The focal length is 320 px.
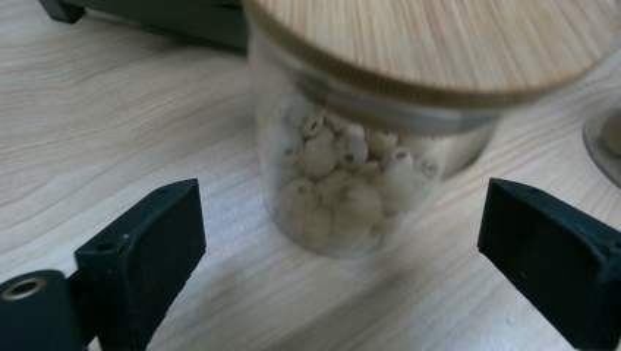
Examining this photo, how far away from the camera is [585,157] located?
0.707ft

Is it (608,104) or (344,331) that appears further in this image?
(608,104)

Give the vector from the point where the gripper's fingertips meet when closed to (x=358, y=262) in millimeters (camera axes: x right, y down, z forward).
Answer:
(14, 37, 47)

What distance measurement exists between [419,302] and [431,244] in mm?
31

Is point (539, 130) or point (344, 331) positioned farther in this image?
point (539, 130)

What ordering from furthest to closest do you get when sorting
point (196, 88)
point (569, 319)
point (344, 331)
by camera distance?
1. point (196, 88)
2. point (344, 331)
3. point (569, 319)

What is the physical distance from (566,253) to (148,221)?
0.09 meters

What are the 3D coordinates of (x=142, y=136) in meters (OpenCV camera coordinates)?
(-0.093, -0.022, 0.177)

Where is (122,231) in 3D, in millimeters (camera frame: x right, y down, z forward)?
(-39, 12, 67)

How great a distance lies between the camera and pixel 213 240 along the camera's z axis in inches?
6.17

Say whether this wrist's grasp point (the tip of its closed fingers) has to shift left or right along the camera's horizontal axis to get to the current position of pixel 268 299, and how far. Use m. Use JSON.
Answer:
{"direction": "left", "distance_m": 0.029}

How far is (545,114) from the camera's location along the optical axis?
231mm

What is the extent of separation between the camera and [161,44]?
0.22m

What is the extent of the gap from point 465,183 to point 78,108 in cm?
23.1

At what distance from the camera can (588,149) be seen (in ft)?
0.72

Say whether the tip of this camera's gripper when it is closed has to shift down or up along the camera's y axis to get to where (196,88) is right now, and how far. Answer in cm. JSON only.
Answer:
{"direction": "up", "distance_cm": 6.2}

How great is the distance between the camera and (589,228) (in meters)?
0.07

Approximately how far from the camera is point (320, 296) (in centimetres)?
14.9

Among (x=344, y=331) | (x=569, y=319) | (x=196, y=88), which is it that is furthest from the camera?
(x=196, y=88)

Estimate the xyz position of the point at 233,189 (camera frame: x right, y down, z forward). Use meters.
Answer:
(-0.041, 0.008, 0.171)

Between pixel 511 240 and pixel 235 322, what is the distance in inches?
4.46

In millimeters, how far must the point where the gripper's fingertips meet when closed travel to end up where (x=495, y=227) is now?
49

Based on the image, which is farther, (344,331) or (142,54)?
(142,54)

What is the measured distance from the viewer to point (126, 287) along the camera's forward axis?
62mm

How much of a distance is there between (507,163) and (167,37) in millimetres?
248

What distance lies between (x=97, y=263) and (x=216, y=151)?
125mm

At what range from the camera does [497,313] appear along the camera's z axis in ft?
0.51
